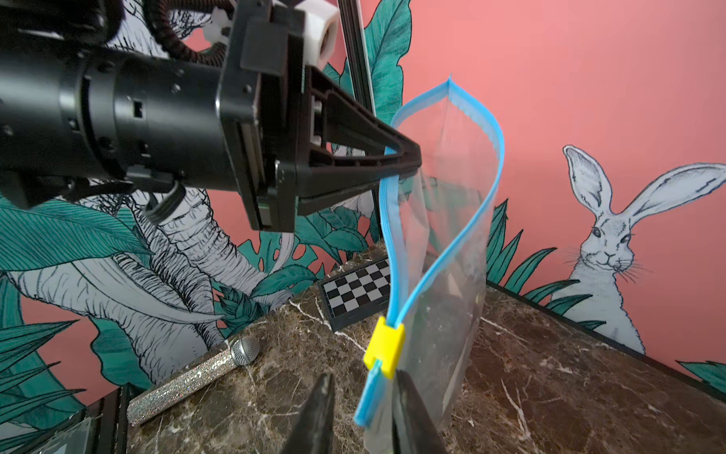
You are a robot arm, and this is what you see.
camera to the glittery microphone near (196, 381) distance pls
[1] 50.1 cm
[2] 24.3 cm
[1]
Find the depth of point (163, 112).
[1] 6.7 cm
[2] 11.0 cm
[2]
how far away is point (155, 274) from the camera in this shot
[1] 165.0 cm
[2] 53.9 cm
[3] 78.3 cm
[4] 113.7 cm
[2]
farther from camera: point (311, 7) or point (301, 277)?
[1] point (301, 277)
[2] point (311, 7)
[1]
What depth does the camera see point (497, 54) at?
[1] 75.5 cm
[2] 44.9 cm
[2]
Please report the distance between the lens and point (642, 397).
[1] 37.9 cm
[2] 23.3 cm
[1]
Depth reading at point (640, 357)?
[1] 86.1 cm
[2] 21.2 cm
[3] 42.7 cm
[3]
